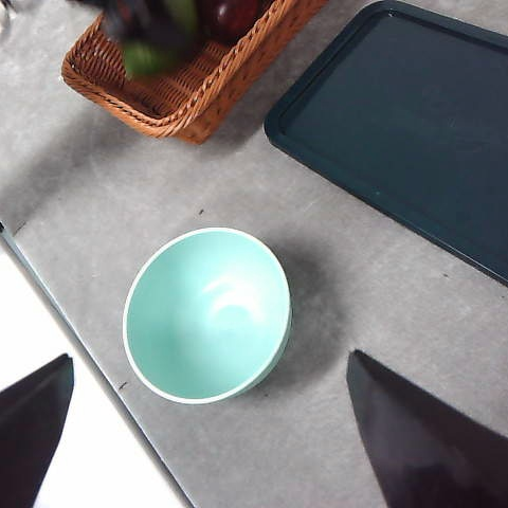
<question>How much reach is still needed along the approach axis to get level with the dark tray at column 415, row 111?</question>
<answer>It's 279 mm.</answer>
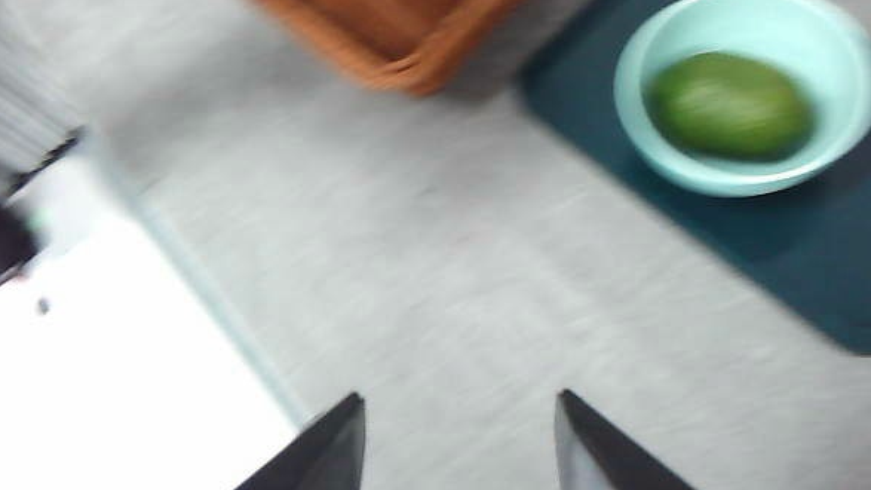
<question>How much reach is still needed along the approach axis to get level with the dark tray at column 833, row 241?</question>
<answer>It's 235 mm.</answer>
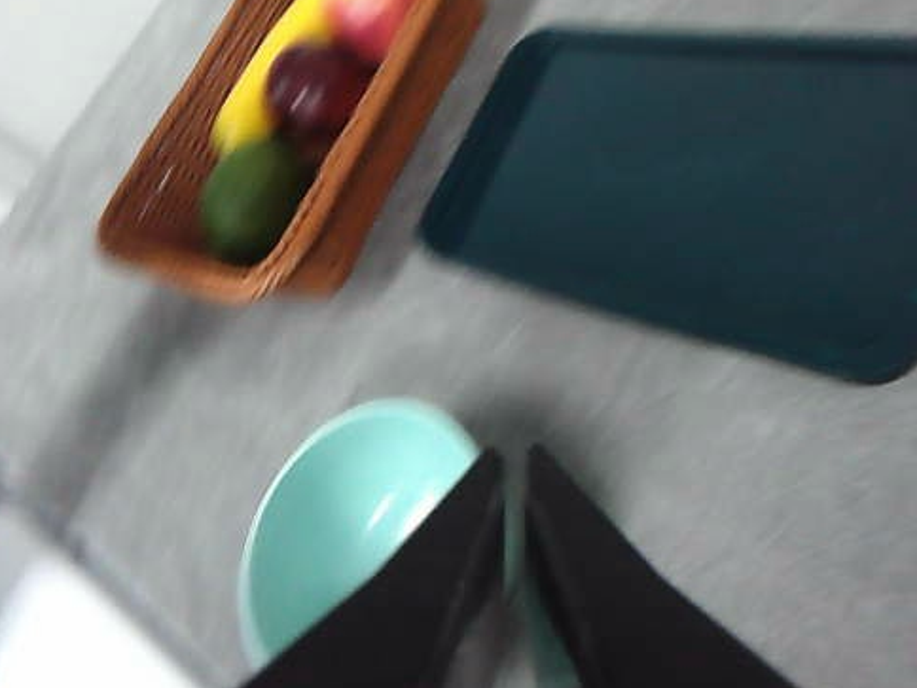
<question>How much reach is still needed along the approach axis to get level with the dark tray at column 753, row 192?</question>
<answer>It's 269 mm.</answer>
